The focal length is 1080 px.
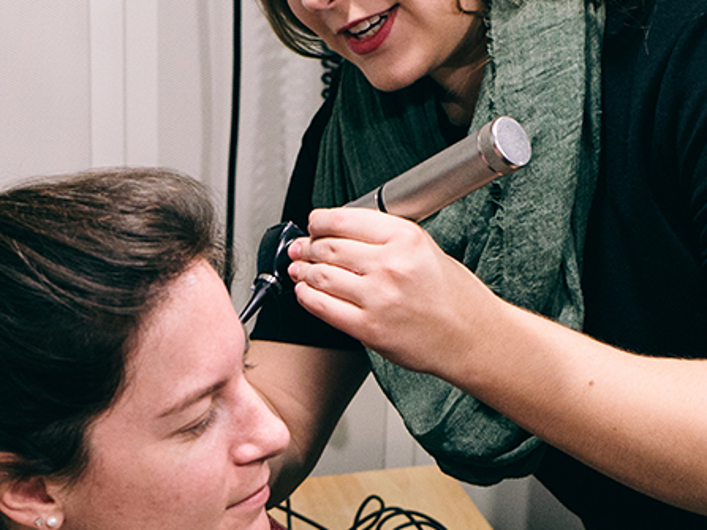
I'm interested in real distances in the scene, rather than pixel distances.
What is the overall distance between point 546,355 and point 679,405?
0.10 metres

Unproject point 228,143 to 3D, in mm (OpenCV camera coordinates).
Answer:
(-189, -184, 1625)

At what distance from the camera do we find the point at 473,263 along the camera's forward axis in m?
1.00

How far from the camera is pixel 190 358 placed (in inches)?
31.0

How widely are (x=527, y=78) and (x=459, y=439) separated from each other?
334mm

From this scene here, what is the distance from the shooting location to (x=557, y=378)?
0.77 meters

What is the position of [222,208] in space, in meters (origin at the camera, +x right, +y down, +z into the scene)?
(-0.20, -0.09, 1.65)

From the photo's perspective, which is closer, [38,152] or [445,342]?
[445,342]

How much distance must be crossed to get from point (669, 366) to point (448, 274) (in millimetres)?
180

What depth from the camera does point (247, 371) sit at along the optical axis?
112 centimetres

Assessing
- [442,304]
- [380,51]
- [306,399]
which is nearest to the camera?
[442,304]

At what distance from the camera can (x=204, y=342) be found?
796mm

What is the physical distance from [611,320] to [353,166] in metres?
0.29

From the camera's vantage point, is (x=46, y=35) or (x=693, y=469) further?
(x=46, y=35)

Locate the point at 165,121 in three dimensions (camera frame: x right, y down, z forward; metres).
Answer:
(-0.28, -0.22, 1.60)

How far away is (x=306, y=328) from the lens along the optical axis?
111cm

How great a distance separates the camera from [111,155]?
1.59 metres

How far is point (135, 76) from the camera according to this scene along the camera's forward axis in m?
1.56

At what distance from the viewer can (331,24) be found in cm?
92

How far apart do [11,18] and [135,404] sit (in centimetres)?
90

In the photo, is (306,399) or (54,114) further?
(54,114)

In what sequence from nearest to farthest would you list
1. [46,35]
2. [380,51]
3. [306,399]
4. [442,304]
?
1. [442,304]
2. [380,51]
3. [306,399]
4. [46,35]

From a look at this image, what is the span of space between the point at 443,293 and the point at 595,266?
0.27 m
